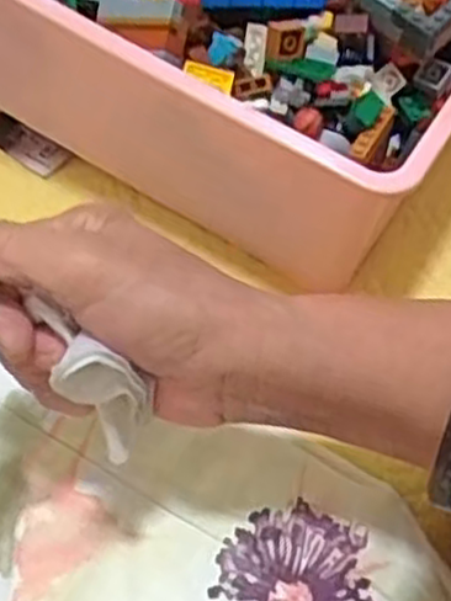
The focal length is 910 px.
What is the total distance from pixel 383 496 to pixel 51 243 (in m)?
0.190

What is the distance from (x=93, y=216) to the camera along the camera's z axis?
338 mm

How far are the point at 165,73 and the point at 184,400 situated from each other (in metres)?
0.151

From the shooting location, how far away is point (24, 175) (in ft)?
1.665

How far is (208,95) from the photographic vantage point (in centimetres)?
39.2

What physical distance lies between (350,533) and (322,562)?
0.017 meters

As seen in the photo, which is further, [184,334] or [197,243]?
[197,243]

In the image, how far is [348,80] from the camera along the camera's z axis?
437 millimetres

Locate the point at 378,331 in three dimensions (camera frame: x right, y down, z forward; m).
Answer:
(0.053, 0.011, 0.313)

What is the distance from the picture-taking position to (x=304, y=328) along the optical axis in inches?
12.19

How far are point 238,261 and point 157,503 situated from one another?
142 mm

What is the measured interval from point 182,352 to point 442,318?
93mm

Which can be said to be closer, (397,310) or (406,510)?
(397,310)

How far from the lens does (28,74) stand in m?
0.461

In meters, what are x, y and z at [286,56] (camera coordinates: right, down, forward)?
(0.029, -0.118, 0.438)

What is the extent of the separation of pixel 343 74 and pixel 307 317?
17.3cm

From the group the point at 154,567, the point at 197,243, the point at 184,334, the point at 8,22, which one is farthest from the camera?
the point at 197,243

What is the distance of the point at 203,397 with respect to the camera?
1.059 ft

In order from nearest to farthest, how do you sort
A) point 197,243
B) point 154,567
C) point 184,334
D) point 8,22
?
point 184,334 → point 154,567 → point 8,22 → point 197,243

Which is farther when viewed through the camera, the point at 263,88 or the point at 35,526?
the point at 263,88

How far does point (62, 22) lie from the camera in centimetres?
40.5

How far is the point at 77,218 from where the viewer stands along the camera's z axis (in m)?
0.340

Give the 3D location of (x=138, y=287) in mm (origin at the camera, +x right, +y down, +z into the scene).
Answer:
(-29, -4, 303)
